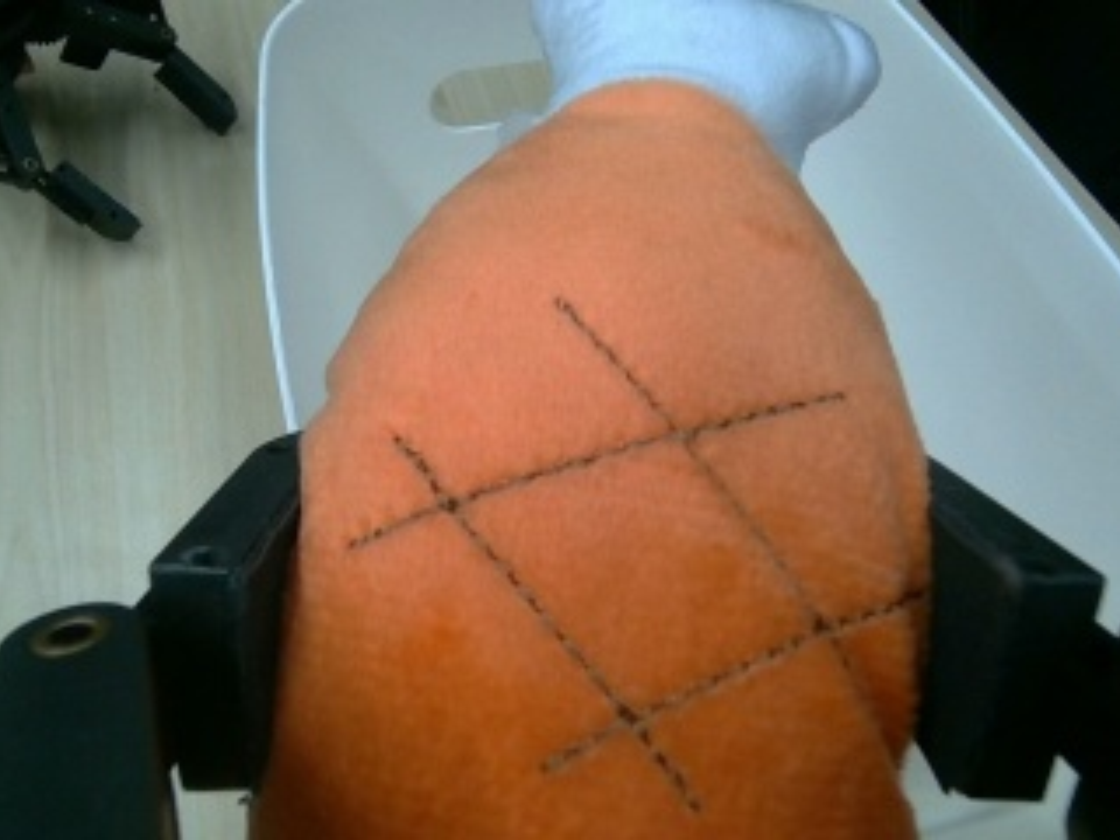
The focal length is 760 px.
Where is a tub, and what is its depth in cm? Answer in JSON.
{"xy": [341, 211], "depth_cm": 25.2}
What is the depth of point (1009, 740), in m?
0.068
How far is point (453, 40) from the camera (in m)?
0.253
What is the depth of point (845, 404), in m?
0.072
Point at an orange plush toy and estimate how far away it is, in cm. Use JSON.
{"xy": [624, 509], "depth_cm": 6.7}
